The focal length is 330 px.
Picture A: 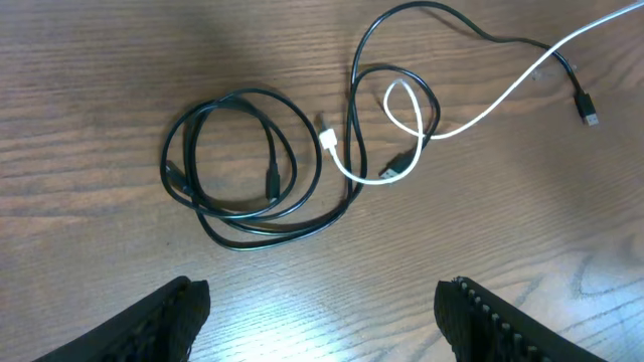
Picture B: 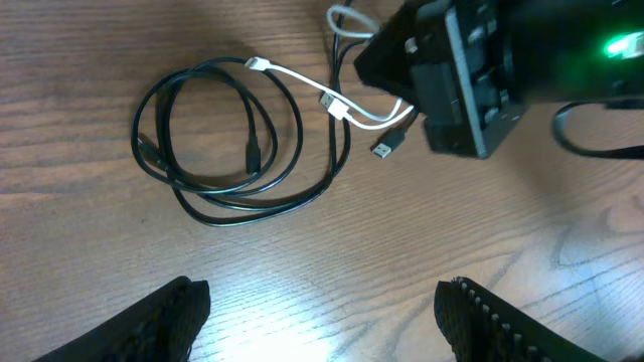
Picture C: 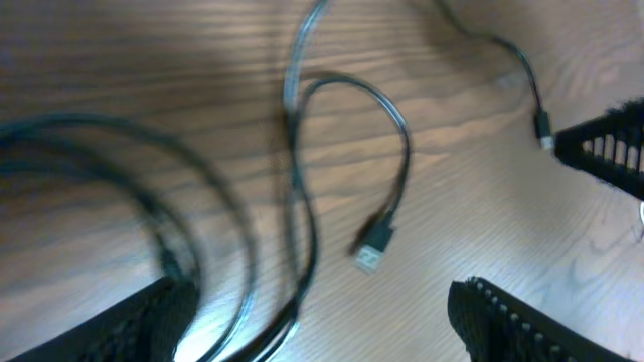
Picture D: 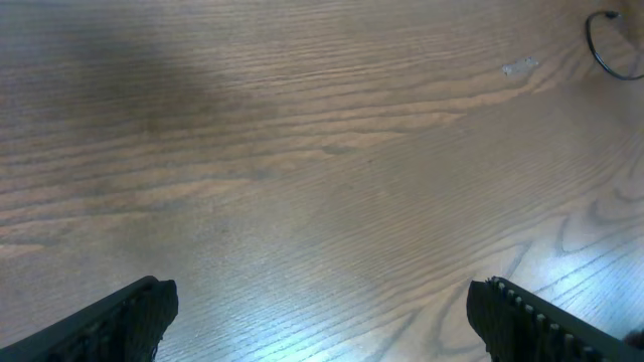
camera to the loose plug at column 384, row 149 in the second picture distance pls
~309 millimetres
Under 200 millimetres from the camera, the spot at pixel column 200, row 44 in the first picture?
no
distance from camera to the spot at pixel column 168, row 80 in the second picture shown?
~253 millimetres
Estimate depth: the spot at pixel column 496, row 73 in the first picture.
~376 millimetres
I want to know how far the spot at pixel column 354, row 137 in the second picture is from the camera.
~307 millimetres
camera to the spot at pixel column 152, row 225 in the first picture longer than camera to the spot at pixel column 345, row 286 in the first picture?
no
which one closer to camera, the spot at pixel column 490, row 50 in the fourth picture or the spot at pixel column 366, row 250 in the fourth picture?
the spot at pixel column 366, row 250 in the fourth picture
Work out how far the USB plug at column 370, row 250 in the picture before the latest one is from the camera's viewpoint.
~200 millimetres
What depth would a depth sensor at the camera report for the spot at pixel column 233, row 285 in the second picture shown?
~262 millimetres
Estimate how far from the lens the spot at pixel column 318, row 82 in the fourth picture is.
~348 millimetres
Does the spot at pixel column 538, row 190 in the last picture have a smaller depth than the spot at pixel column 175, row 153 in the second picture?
no
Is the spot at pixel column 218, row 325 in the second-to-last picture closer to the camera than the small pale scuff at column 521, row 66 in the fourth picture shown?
yes
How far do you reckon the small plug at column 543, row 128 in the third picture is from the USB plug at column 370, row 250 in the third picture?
~267 millimetres
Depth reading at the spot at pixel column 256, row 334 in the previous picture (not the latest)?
~169 millimetres
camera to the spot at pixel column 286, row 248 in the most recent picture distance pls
~303 millimetres
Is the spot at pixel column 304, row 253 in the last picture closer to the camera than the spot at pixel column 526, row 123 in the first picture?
yes
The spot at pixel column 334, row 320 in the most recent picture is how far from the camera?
~307 millimetres
